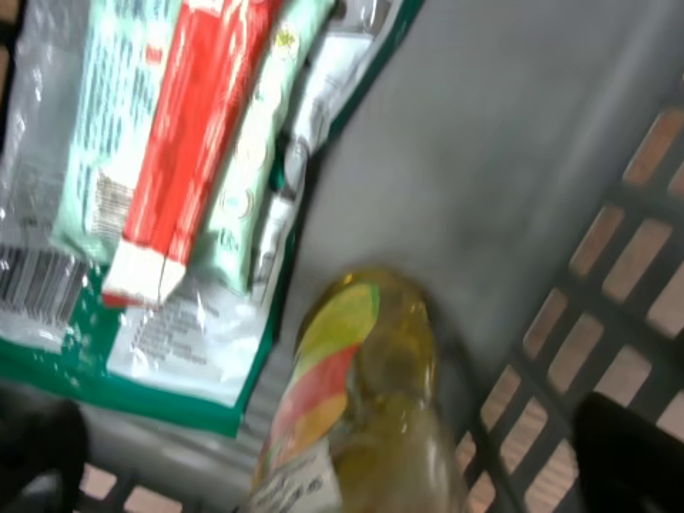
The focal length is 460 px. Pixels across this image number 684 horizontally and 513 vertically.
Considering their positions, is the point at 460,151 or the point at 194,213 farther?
the point at 460,151

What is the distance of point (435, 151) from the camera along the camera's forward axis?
7.28 inches

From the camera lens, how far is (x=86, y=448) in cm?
9.0

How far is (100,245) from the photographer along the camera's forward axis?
0.179 meters

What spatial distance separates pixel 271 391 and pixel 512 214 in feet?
0.446

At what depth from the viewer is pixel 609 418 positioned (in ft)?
0.240

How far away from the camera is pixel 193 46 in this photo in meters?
0.144

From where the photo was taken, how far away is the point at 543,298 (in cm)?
18.3

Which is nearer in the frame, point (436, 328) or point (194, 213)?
point (194, 213)

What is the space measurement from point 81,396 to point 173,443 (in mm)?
55

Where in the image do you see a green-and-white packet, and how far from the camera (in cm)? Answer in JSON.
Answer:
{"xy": [240, 187], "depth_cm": 16.1}

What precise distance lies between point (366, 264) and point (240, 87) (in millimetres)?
89

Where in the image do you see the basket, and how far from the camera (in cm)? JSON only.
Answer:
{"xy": [498, 171], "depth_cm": 18.5}

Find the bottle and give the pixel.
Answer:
(362,385)

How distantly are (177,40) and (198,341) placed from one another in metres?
0.121

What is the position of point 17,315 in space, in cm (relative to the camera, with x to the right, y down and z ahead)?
(-13.3, 2.4, 18.8)

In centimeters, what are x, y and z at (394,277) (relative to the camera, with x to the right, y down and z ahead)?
(2.2, 0.9, 19.9)

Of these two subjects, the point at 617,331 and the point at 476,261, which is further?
the point at 476,261

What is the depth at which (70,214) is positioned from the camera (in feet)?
0.561

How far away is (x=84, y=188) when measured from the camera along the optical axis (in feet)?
0.545
